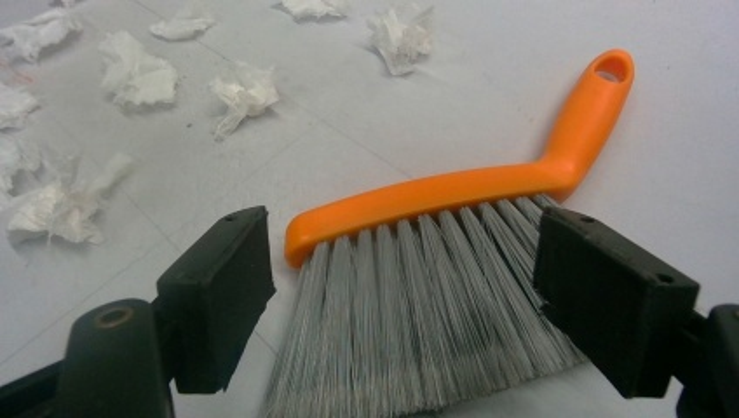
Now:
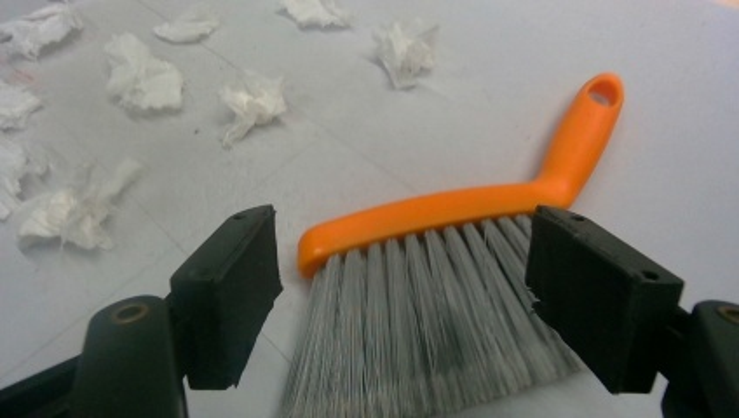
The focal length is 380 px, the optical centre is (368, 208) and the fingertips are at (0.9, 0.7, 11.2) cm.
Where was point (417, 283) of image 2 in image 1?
[409, 270]
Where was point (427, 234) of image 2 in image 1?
[421, 219]
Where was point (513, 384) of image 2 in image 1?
[513, 375]
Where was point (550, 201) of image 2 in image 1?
[555, 184]
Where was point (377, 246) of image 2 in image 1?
[367, 233]
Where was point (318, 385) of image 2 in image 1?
[302, 379]
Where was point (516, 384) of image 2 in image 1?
[517, 375]
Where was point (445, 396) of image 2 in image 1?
[438, 388]
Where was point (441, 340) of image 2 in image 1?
[435, 330]
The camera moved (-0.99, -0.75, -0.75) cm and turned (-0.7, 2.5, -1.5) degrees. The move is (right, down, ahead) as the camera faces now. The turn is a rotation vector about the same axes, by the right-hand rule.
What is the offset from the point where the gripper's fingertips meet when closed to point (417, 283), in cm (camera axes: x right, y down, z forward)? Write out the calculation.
Same point in image 1: (409, 270)
Lens distortion: small
Corrected for the turn = (409, 270) rotated by (0.7, -2.5, 1.5) degrees = (391, 266)
Shift in x = 391 − 417 = -26 px
Pixels from centre = 391 − 368 = 23 px
Depth = (focal length × move right − pixels from centre × move ahead) / shift = (380 × (-0.99) − 23 × (-0.75)) / (-26) = (-376.2 − (-17.25)) / (-26) = -358.95 / (-26) = 13.8 cm
Right of the camera = (x − centre x) × depth / focal length = (417 − 368) × 13.8 / 380 = 1.8 cm
Down from the camera = (y − centre y) × depth / focal length = (283 − 208) × 13.8 / 380 = 2.7 cm
Offset = (right, down, depth) − fingertips = (1.8, 2.7, 13.8) − (0.9, 0.7, 11.2) = (0.9, 2.0, 2.6) cm
Between the fingers? no
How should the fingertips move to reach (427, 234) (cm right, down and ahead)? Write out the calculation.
Same point in image 1: (421, 219)
Lens distortion: small
Corrected for the turn = (421, 219) rotated by (0.7, -2.5, 1.5) degrees = (404, 215)
Shift in x = 404 − 427 = -23 px
Pixels from centre = 404 − 368 = 36 px
Depth = (focal length × move right − pixels from centre × move ahead) / shift = (380 × (-0.99) − 36 × (-0.75)) / (-23) = (-376.2 − (-27)) / (-23) = -349.2 / (-23) = 15.2 cm
Right of the camera = (x − centre x) × depth / focal length = (427 − 368) × 15.2 / 380 = 2.4 cm
Down from the camera = (y − centre y) × depth / focal length = (234 − 208) × 15.2 / 380 = 1.0 cm
Offset = (right, down, depth) − fingertips = (2.4, 1.0, 15.2) − (0.9, 0.7, 11.2) = (1.5, 0.3, 4.0) cm
Between the fingers? no
